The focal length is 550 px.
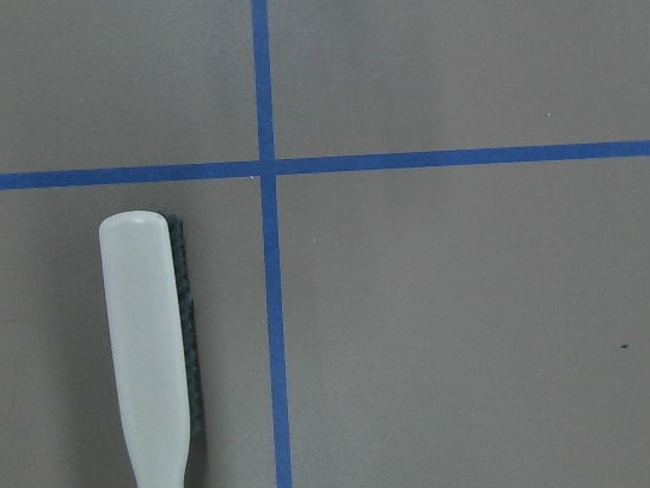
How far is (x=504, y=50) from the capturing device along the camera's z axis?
369 millimetres

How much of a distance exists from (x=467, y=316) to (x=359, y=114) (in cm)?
15.1

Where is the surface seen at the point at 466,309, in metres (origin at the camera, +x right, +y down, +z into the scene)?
(0.094, 0.043, 0.367)

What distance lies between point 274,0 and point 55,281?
23.0 cm

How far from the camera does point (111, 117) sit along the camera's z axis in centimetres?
35.4

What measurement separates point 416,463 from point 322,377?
8.5 cm

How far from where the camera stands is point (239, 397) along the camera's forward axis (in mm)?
358

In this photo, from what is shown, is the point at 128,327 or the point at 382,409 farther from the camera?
the point at 382,409

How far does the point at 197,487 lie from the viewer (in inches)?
14.03

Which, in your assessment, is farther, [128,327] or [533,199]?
[533,199]

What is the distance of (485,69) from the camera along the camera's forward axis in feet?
1.208

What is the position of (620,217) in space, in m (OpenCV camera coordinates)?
(0.198, -0.018, 0.374)

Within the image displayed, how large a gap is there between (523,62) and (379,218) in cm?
14.1

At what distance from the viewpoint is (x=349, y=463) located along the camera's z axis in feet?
1.188

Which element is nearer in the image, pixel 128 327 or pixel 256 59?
pixel 128 327

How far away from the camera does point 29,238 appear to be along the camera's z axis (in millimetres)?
350

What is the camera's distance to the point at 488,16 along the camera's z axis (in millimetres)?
368

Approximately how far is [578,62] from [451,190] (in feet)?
0.397

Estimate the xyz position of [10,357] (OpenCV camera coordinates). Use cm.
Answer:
(-20.2, 7.3, 34.9)

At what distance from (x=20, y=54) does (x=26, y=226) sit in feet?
0.361

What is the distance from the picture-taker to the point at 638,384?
14.72 inches
